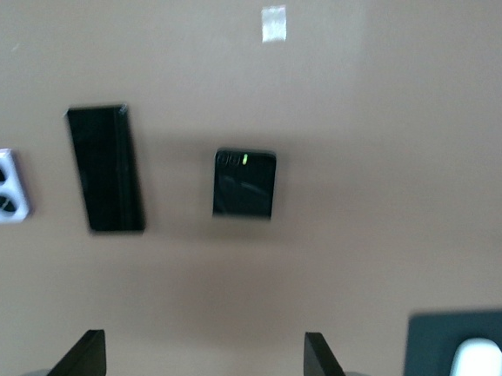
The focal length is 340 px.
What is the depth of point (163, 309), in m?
0.477
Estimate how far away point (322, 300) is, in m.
0.460
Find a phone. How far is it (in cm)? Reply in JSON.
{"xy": [244, 173], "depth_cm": 39.1}
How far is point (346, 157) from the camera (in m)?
0.390
